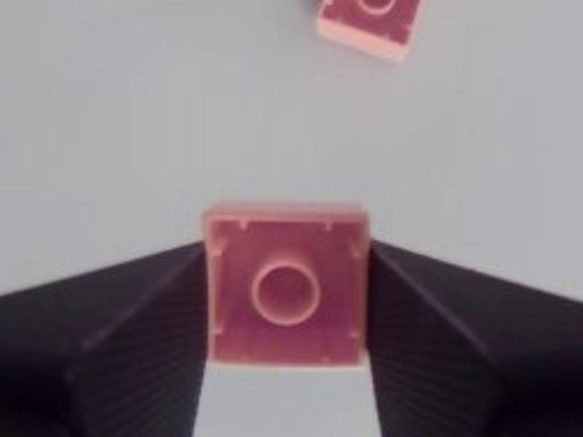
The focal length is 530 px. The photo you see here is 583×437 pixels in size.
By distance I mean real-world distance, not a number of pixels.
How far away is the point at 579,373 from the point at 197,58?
0.566 ft

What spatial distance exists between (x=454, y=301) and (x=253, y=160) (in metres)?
0.129

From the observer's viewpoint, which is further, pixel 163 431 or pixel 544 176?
pixel 544 176

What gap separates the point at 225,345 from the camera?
4.00 inches

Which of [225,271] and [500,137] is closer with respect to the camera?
[225,271]

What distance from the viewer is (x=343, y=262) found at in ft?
0.319

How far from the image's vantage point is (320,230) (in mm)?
96

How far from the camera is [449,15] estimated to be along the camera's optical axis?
176 mm

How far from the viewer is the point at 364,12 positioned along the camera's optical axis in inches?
6.33

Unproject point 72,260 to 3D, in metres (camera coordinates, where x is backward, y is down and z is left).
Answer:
(-0.194, 0.019, 0.085)

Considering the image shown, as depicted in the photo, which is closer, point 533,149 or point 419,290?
point 419,290

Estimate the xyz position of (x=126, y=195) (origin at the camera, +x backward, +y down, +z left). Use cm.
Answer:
(-19.1, -0.7, 6.2)

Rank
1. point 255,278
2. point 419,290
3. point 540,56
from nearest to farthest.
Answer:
point 419,290, point 255,278, point 540,56

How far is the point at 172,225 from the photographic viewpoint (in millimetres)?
190

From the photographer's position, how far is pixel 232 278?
0.325ft

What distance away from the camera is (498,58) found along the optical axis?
0.176 metres

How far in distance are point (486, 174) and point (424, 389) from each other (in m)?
0.129

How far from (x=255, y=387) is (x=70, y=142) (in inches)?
4.60

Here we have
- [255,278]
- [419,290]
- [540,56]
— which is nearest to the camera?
[419,290]

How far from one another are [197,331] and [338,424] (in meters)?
0.118

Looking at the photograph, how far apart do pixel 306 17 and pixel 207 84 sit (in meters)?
0.044

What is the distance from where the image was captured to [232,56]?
18.4 cm

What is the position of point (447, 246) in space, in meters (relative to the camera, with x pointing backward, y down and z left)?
(-0.182, 0.011, -0.055)
